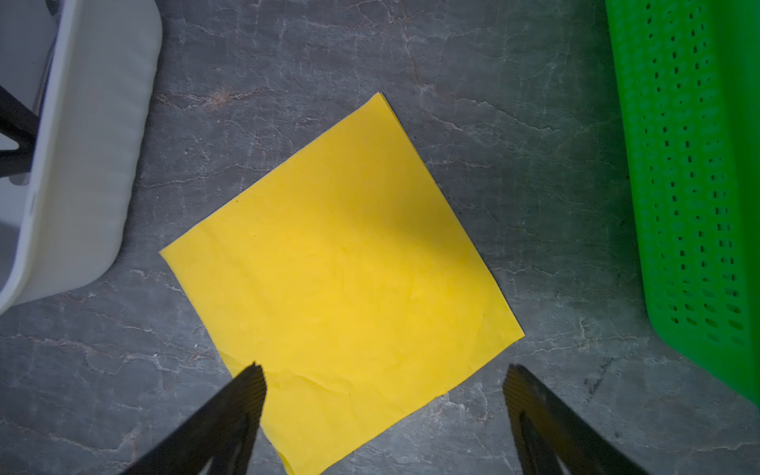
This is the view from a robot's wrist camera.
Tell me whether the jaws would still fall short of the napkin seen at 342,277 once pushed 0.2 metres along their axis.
no
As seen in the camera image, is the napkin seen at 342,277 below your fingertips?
No.
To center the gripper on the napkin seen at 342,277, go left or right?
My answer: left.
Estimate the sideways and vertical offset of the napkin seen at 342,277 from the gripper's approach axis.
It's 0.028 metres left and 0.033 metres down.
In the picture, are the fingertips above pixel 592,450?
Yes.
